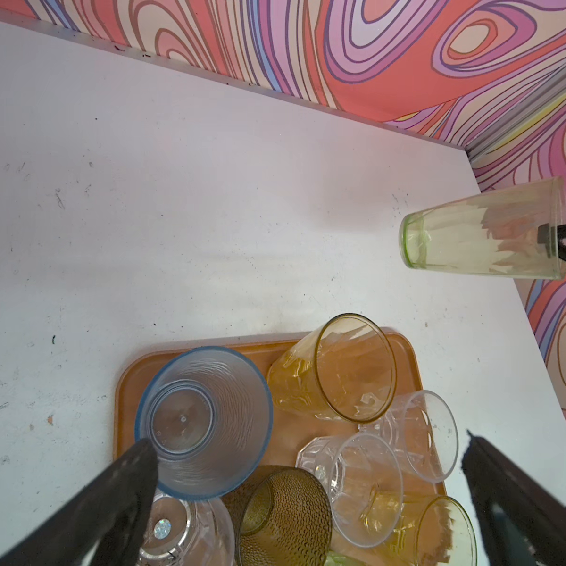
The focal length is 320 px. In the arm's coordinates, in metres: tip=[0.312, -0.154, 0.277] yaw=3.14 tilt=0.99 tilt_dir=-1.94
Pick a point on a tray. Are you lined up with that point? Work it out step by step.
Tray: pixel (296, 429)
Where the gripper would land, going straight down: (174, 443)
Gap right in the image ≈ 0.128 m
Gap up in the image ≈ 0.011 m
Image right, in the arm's axes = (cos(yaw), sin(yaw)) = (cos(3.14), sin(3.14)) = (-1.000, 0.002)
Image up, in the arm's axes = (-sin(yaw), cos(yaw)) = (-0.002, -1.000)
Move = gap right * image right + gap up * image up = 0.128 * (-1.000, 0.002) + 0.011 * (-0.002, -1.000) = (-0.128, -0.011) m
Target = tip + move = (0.312, -0.154) + (-0.128, -0.011) = (0.184, -0.165) m
Distance to move = sqrt((-0.128)^2 + (-0.011)^2) = 0.128 m
Lined up (within 0.02 m)? 0.128 >= 0.02, so no
